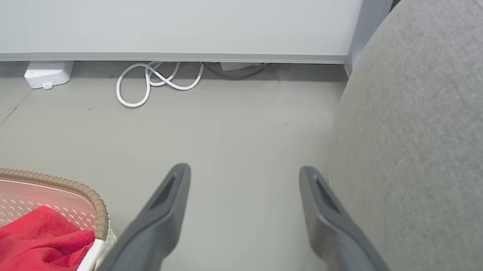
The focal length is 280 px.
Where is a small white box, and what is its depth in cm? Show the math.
Location: (47, 74)
Edge pixels: (24, 75), (70, 75)
Span in pixels = 70 − 24 = 46 px
Physical span ≈ 10.5 cm
Distance = focal length × physical span ÷ span in pixels = 280 × 10.5 ÷ 46 = 63.9 cm
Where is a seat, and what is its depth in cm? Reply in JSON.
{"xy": [481, 127], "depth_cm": 12.3}
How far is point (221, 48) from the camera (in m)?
0.58
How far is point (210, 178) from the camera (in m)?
0.49
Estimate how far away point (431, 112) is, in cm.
15.2
